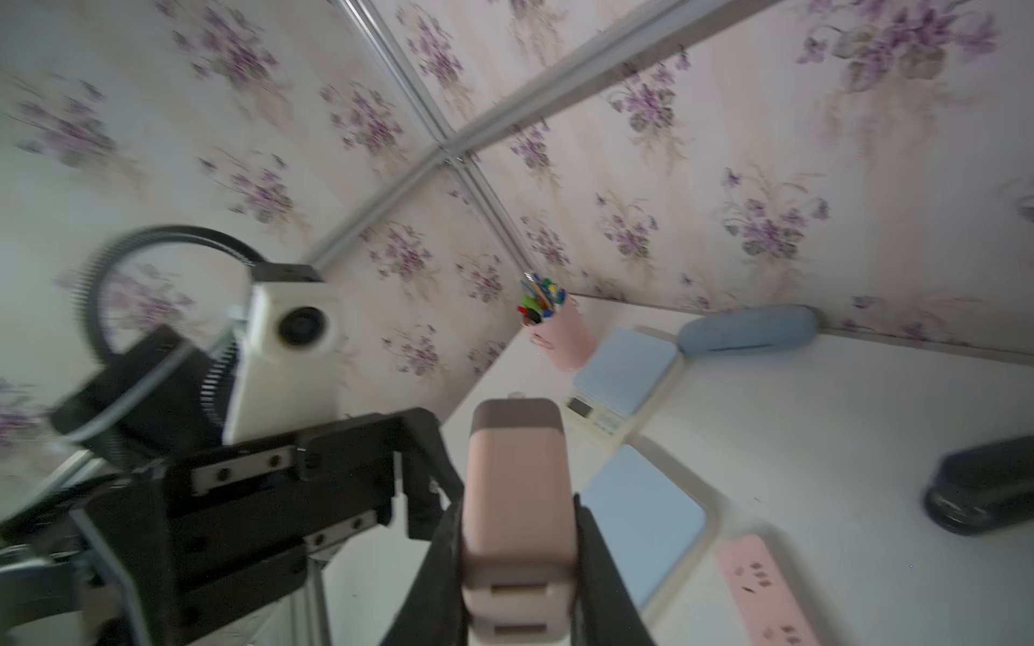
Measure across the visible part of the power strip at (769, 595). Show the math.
Physical size ≈ 4.6 cm
Endpoints: (739, 612), (788, 586)
Size in the image = √((788 − 739)² + (612 − 586)²) = 55 px
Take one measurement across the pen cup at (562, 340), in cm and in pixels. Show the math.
Physical size ≈ 8.4 cm
Endpoints: (544, 353), (585, 325)
Size in the image = √((585 − 544)² + (353 − 325)²) = 50 px
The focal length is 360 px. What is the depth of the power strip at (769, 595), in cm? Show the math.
Distance = focal length × physical size ÷ size in the image = 360 × 4.6 ÷ 55 = 30.1 cm
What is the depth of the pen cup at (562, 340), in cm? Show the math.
Distance = focal length × physical size ÷ size in the image = 360 × 8.4 ÷ 50 = 60.5 cm
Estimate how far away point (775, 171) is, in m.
0.398
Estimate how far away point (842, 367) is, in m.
0.398
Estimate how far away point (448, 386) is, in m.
0.839
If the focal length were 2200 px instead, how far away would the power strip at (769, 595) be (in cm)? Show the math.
Distance = focal length × physical size ÷ size in the image = 2200 × 4.6 ÷ 55 = 184.0 cm
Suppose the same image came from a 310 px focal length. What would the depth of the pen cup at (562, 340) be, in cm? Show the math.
Distance = focal length × physical size ÷ size in the image = 310 × 8.4 ÷ 50 = 52.1 cm
